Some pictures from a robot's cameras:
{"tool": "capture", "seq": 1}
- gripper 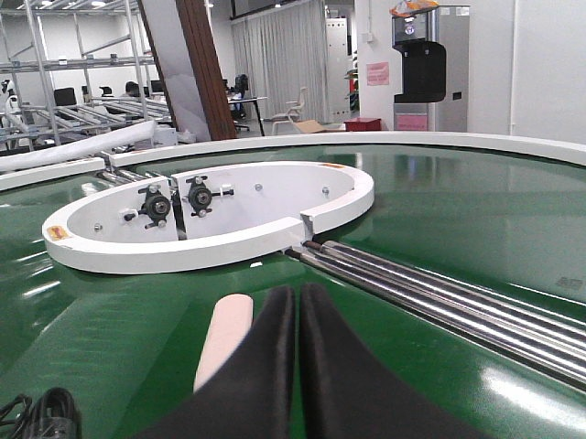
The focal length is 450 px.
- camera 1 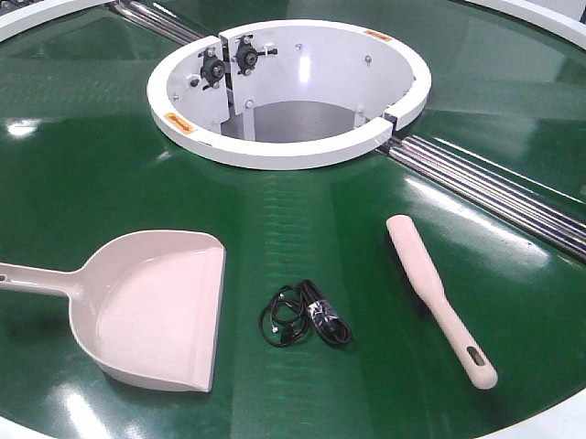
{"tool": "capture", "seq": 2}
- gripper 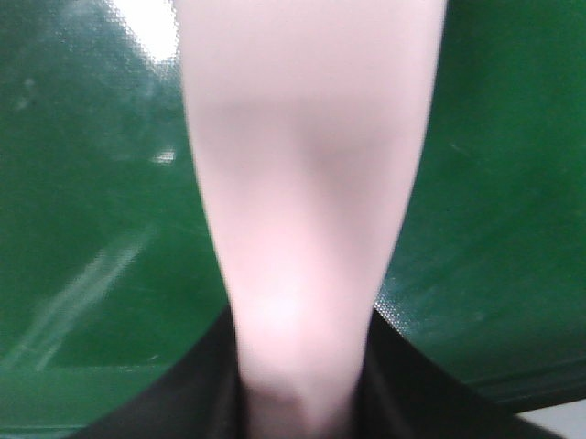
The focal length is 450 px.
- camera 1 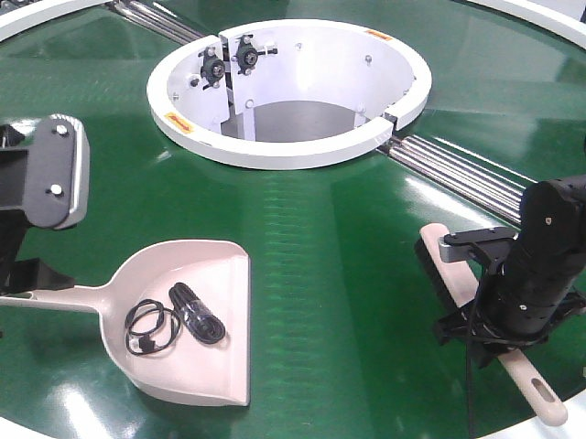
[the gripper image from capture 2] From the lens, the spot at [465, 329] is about 17.4 cm away.
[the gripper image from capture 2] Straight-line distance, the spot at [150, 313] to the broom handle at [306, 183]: 11.9 cm.
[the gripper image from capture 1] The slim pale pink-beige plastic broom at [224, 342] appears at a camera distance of 37.0 cm.
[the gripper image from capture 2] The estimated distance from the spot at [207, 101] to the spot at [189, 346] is 12.7 cm.
